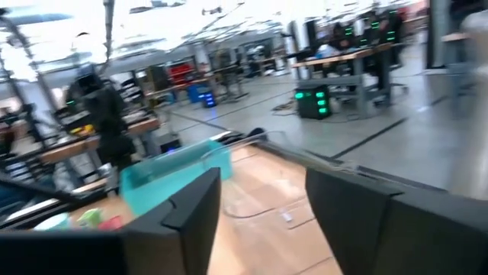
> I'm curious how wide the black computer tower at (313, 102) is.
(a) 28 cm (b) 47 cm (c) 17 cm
b
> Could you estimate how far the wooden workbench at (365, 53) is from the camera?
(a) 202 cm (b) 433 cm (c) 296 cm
c
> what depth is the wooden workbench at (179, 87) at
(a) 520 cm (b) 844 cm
a
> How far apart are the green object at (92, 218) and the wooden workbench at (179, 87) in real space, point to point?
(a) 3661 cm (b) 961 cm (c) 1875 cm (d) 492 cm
d
